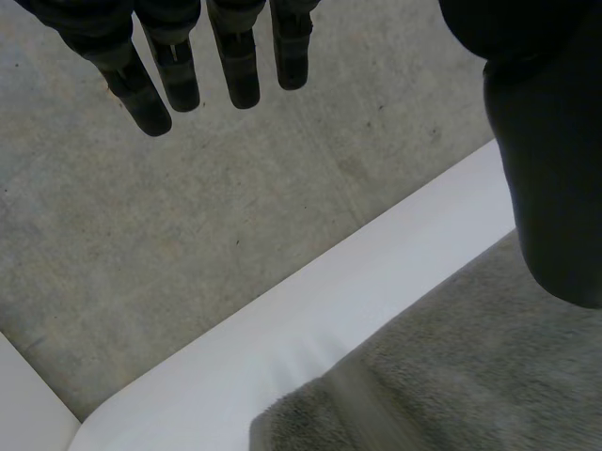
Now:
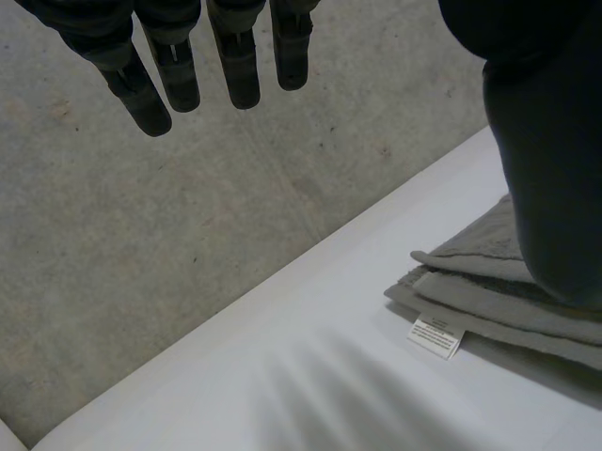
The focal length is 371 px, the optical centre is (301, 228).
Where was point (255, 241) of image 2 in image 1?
[298, 223]
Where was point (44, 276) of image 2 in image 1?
[90, 256]
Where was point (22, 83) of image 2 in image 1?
[66, 56]
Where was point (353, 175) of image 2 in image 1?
[400, 157]
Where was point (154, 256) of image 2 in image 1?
[198, 237]
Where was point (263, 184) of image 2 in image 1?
[308, 165]
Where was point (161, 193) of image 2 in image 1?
[205, 172]
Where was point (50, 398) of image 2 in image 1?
[98, 375]
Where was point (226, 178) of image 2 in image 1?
[270, 159]
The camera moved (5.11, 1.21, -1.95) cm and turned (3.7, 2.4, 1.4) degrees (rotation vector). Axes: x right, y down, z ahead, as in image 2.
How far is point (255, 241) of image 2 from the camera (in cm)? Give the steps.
In image 1: (298, 223)
Lens distortion: small
Corrected for the turn = (298, 223) rotated by (-3.7, -2.4, -1.4) degrees = (283, 247)
Shift in x = 283 - 255 = 28 px
Pixels from centre = 283 - 301 = -18 px
Depth = (focal length · move right - pixels from centre · move ahead) / shift = (371 · 5.11 - (-18) · (-1.95)) / 28 = (1895.81 - 35.1) / 28 = 1860.71 / 28 = 66.5 cm
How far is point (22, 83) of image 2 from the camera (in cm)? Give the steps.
In image 1: (66, 56)
Lens distortion: small
Corrected for the turn = (66, 56) rotated by (-3.7, -2.4, -1.4) degrees = (47, 86)
Shift in x = 47 - 22 = 25 px
Pixels from centre = 47 - 301 = -254 px
Depth = (focal length · move right - pixels from centre · move ahead) / shift = (371 · 5.11 - (-254) · (-1.95)) / 25 = (1895.81 - 495.3) / 25 = 1400.51 / 25 = 56.0 cm
